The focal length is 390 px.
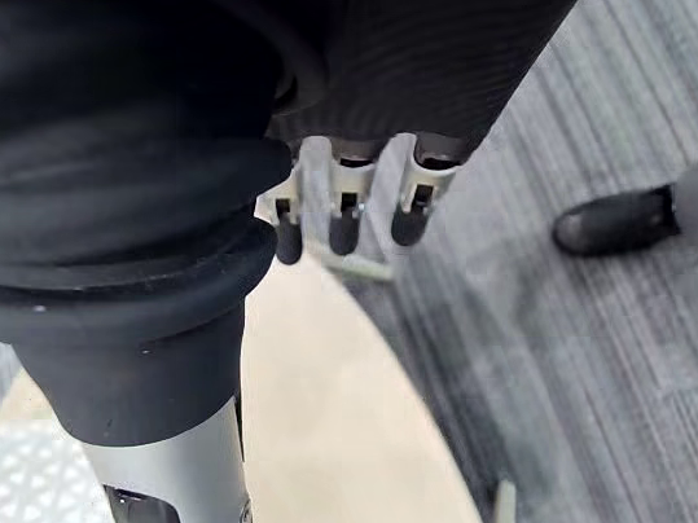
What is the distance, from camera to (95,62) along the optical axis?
3.6 centimetres

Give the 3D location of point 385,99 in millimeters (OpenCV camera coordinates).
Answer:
(7, -31, 79)

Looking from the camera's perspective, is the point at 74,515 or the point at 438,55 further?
the point at 74,515

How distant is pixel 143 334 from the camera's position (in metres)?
0.05

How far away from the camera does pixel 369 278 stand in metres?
0.63

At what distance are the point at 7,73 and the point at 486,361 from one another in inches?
23.62

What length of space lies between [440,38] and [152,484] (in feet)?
0.28

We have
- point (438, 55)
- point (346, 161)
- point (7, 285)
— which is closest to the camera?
point (7, 285)

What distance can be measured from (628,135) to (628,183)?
0.196ft

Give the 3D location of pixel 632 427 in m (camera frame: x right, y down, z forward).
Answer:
(0.361, 0.213, 0.498)

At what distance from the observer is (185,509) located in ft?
0.21

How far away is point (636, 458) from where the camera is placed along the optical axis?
0.49 m

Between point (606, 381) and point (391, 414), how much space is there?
456 mm

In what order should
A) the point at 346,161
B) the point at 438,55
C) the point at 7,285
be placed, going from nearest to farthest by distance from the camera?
the point at 7,285, the point at 438,55, the point at 346,161

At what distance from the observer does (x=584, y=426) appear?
0.52 meters

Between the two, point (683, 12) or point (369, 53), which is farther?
point (683, 12)

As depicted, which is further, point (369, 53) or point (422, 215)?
point (422, 215)

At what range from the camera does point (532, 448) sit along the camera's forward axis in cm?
53.5

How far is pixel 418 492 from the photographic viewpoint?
183 mm

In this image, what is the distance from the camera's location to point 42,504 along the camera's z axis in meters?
0.18

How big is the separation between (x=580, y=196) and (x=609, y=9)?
0.24 meters

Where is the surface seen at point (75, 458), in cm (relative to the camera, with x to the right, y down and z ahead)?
(-15.2, 11.0, 20.2)

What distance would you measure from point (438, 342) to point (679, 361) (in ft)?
0.95
